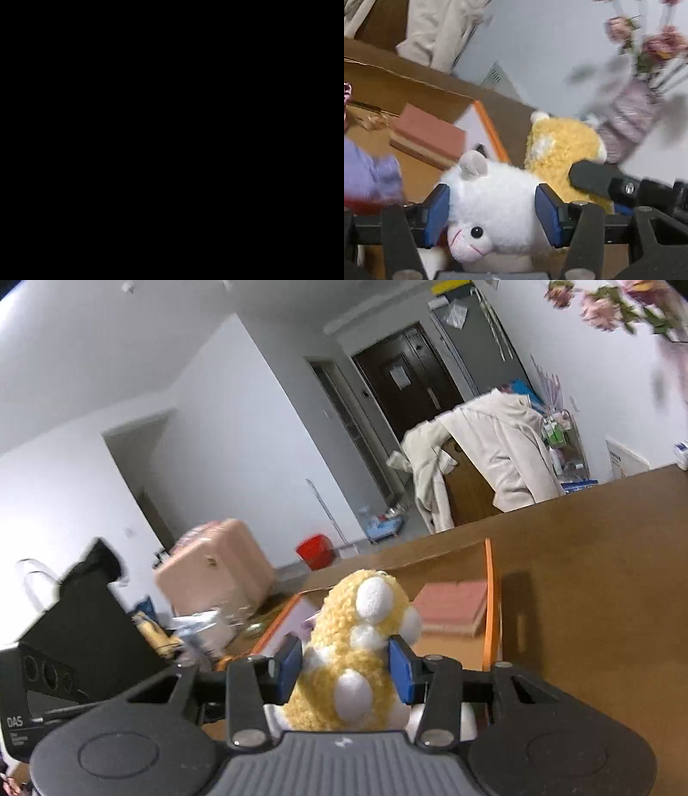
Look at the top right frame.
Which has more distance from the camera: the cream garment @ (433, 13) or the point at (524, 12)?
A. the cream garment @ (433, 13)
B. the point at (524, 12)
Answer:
B
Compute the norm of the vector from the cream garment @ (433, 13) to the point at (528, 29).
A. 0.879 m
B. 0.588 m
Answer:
B
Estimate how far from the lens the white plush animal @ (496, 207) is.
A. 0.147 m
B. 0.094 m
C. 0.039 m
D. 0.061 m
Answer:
A
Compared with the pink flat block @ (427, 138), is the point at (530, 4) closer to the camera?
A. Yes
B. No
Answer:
B
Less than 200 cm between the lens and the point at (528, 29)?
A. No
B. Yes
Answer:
B
